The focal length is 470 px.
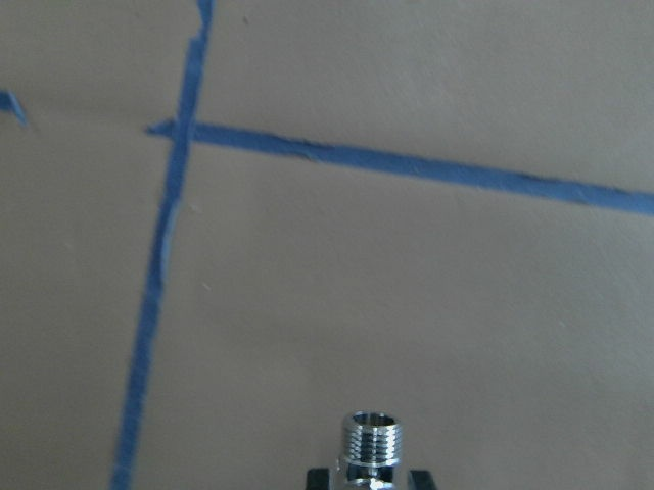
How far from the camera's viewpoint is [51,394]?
0.23 meters

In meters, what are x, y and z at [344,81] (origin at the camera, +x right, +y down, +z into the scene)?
(0.008, -0.079, 0.231)

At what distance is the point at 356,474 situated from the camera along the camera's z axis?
15.4 cm

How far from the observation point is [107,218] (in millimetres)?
234

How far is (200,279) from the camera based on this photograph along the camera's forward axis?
0.750 ft

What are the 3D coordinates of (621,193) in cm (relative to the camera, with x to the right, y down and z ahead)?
(13.8, -2.4, 22.2)

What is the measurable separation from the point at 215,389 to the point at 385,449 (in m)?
0.10

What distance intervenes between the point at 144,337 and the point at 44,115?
124 millimetres

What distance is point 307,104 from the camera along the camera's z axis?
0.23 m

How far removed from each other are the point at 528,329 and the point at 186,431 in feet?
0.55

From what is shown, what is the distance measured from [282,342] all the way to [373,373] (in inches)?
1.78

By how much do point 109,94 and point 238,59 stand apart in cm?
6.7

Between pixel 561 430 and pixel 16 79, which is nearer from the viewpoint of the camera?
pixel 561 430

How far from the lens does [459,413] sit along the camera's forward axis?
219 millimetres

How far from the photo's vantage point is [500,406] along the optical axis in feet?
0.72

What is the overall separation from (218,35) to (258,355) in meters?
0.16

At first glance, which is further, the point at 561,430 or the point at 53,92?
the point at 53,92

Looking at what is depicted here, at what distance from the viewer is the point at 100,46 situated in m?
0.24

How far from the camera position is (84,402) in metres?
0.23

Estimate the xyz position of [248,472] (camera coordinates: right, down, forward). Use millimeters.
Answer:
(-37, 108, 222)
